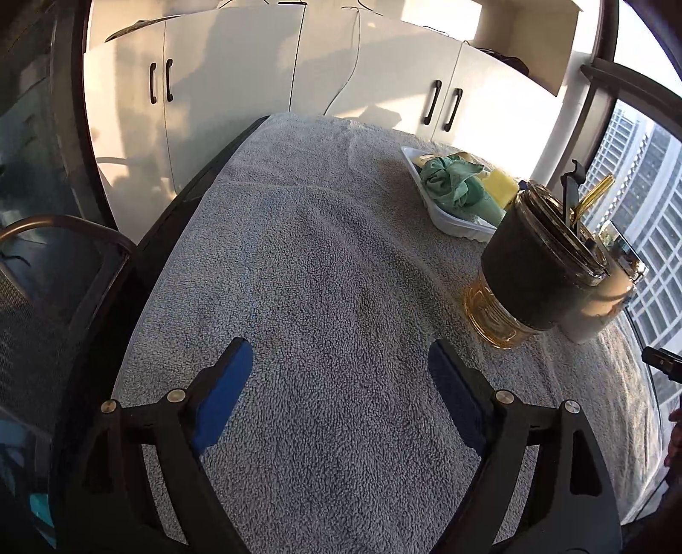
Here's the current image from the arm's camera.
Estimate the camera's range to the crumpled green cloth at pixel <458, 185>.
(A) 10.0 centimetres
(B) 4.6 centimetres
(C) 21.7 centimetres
C
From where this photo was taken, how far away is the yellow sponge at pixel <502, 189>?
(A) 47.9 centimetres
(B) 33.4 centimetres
B
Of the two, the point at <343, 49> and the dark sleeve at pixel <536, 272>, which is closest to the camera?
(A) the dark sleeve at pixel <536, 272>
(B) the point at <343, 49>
A
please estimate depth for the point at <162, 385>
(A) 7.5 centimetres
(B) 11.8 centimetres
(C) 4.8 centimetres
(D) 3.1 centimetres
B
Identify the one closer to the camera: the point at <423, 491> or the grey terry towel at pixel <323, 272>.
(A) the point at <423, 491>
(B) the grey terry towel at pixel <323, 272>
A
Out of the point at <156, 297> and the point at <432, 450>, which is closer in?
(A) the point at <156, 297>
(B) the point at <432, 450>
B
